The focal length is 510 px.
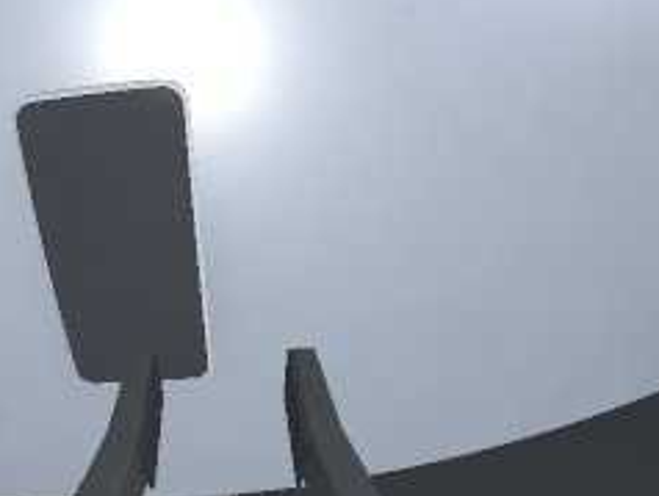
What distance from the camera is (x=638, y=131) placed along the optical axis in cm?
24.5

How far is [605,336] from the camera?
31.7cm

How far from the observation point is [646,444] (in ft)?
2.28

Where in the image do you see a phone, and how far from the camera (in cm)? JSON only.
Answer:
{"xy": [120, 223], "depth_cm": 19.2}

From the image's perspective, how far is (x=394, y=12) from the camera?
7.38 inches

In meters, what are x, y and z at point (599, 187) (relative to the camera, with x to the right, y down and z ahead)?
(0.151, -0.032, 0.254)

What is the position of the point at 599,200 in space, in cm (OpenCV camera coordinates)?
(15.3, -2.5, 25.9)

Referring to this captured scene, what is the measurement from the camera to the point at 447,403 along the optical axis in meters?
0.30

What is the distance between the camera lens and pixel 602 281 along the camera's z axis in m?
0.29

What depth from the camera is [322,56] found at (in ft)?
0.62

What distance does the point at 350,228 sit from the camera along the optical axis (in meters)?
0.23

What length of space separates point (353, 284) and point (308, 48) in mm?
111

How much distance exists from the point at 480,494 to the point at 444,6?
656 mm
